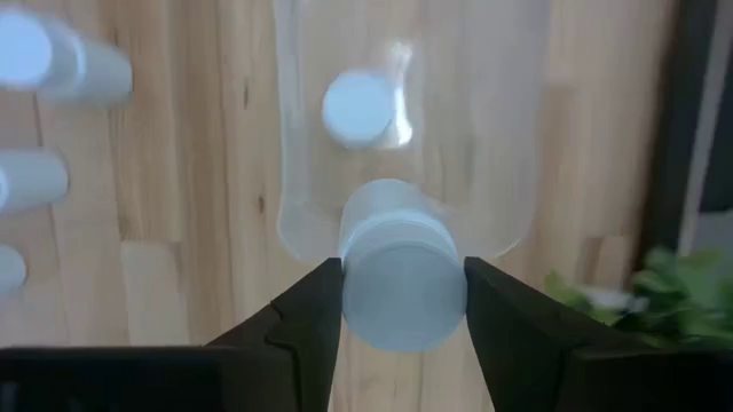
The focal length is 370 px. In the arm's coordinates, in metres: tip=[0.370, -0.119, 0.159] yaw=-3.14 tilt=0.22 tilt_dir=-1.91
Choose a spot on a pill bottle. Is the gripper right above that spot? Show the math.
Pill bottle: pixel (400, 272)
Spot straight below the gripper: (403, 271)
Error right in the image ~ -0.002 m
Error up in the image ~ 0.002 m
Image right, in the arm's axes = (cos(yaw), sin(yaw)) = (cos(-3.14), sin(-3.14)) = (-1.000, -0.002)
Image up, in the arm's axes = (-sin(yaw), cos(yaw)) = (0.002, -1.000)
Move = error right * image right + error up * image up = -0.002 * (-1.000, -0.002) + 0.002 * (0.002, -1.000) = (0.002, -0.002) m
Goal = tip + move = (0.370, -0.119) + (0.002, -0.002) = (0.372, -0.121) m
Distance to move = sqrt(0.002**2 + (-0.002)**2) = 0.003 m
Lined up (within 0.02 m)? 0.003 < 0.02, so yes
